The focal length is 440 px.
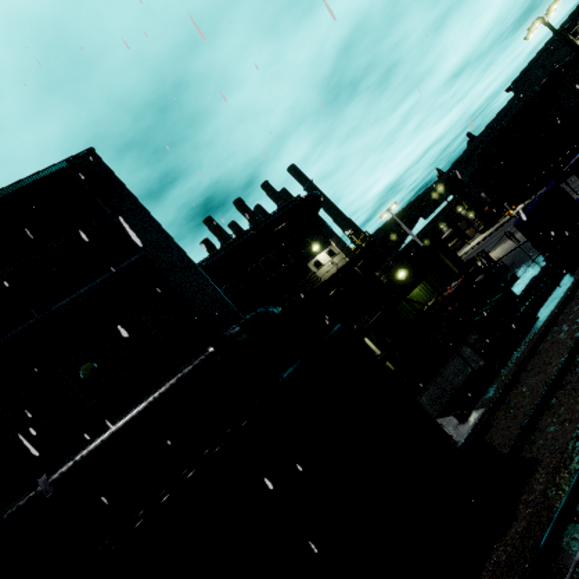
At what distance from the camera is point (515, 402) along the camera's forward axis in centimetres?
1225

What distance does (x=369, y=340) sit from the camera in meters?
23.8

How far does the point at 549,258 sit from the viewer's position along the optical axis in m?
23.0

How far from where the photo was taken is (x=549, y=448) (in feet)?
30.8

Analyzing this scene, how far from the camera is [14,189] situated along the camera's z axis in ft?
46.6

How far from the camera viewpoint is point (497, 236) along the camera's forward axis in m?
51.9

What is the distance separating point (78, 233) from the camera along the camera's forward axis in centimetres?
1420

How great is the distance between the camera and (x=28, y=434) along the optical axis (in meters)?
11.9

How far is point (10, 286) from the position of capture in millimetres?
13267
